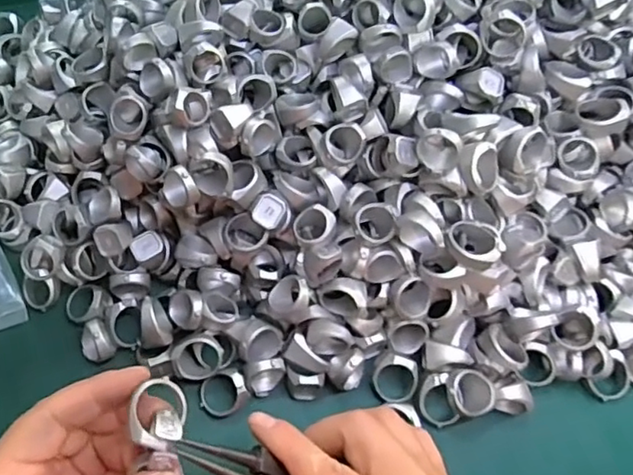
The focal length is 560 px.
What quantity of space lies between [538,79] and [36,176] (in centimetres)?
33.1

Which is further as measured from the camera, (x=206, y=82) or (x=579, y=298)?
(x=579, y=298)

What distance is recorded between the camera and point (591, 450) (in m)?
0.39

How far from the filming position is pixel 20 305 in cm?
32.1

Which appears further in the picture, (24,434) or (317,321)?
(317,321)

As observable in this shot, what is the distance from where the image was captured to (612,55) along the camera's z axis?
40.3 cm

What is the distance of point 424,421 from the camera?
1.209 feet

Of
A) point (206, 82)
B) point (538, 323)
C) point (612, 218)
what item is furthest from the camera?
point (612, 218)

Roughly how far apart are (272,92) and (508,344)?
0.21 metres

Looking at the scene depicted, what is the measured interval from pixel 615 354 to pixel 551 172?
4.49 inches

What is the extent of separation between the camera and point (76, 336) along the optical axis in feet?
1.10

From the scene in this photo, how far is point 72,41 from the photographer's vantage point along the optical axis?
35.9cm

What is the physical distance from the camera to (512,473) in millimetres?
380

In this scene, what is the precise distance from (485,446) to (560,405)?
0.05 metres

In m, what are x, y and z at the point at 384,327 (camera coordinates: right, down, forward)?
(0.036, 0.052, 0.373)

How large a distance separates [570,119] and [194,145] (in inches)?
9.91

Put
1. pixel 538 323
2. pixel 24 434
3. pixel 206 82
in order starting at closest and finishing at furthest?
pixel 24 434
pixel 206 82
pixel 538 323

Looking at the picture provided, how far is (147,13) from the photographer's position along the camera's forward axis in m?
0.36

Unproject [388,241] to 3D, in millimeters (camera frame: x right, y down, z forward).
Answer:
(38, 0, 352)

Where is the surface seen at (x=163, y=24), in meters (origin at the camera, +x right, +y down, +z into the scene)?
(-0.098, -0.135, 0.331)

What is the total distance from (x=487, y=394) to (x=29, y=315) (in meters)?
0.27

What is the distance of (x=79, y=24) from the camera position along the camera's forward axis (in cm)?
35.9
